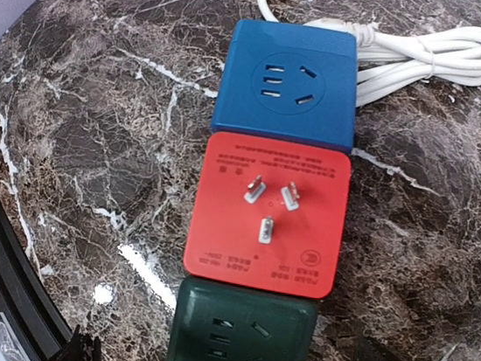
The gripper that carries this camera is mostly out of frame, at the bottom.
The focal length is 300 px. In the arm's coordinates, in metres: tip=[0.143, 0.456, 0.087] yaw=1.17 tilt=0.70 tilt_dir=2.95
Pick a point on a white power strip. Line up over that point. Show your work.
White power strip: pixel (462, 56)
Going straight down, the gripper lands at: (237, 350)
Gap right in the picture ≈ 0.152 m
Gap up in the picture ≈ 0.161 m
Picture right, in the arm's axes = (cos(yaw), sin(yaw)) = (cos(1.17), sin(1.17)) = (0.390, 0.921)
Picture up, in the arm's axes = (-sin(yaw), cos(yaw)) = (-0.921, 0.390)
Move = gap right * picture right + gap up * picture up = 0.152 * (0.390, 0.921) + 0.161 * (-0.921, 0.390) = (-0.089, 0.203) m
Target = tip + move = (0.143, 0.456) + (-0.089, 0.203) = (0.054, 0.659) m
Distance to move = sqrt((-0.089)^2 + 0.203^2) = 0.222 m
Lined up already (within 0.02 m)? 0.222 >= 0.02, so no
